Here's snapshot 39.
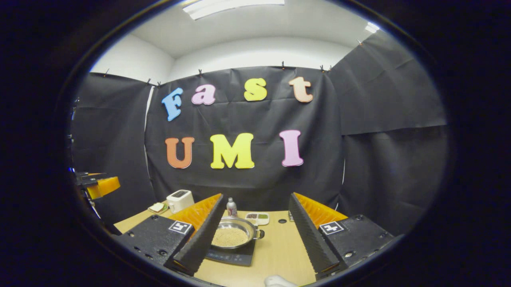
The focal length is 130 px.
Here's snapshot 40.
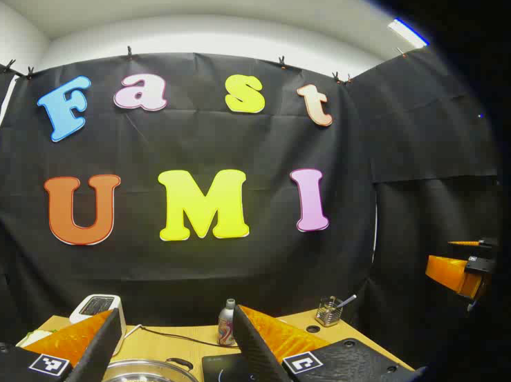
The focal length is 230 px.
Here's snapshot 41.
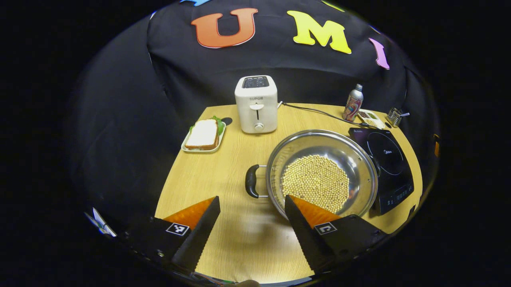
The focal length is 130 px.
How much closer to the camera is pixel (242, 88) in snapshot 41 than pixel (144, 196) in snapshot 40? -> 0.339m.
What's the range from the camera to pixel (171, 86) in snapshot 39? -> 1.187m.
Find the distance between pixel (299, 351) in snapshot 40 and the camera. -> 0.071m.
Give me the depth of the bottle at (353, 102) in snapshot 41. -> 0.366m.
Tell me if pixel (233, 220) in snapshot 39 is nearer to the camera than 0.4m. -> No.
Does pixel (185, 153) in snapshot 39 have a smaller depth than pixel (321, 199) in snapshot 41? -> No.
